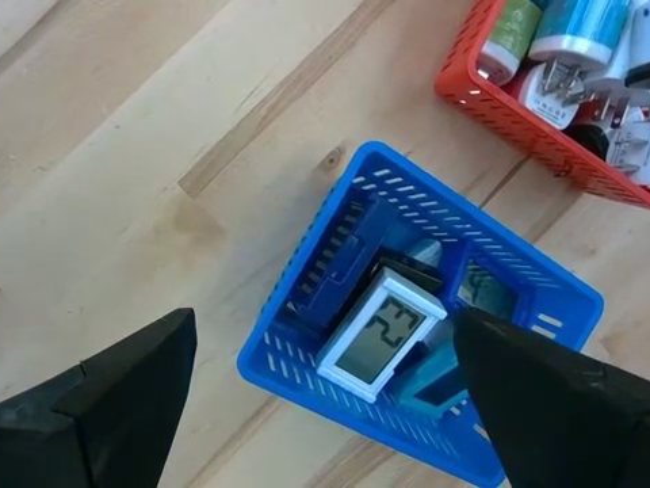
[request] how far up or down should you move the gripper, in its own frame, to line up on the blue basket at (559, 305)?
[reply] down: 51 mm
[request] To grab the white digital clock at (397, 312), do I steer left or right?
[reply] right
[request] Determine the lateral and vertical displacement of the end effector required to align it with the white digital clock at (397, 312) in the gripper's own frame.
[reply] right: 42 mm, down: 45 mm
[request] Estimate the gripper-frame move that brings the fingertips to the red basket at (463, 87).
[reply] right: 73 mm, up: 57 mm, forward: 125 mm
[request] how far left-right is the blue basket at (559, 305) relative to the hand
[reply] right: 133 mm
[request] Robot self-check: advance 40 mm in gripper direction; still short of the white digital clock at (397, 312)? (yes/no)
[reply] yes
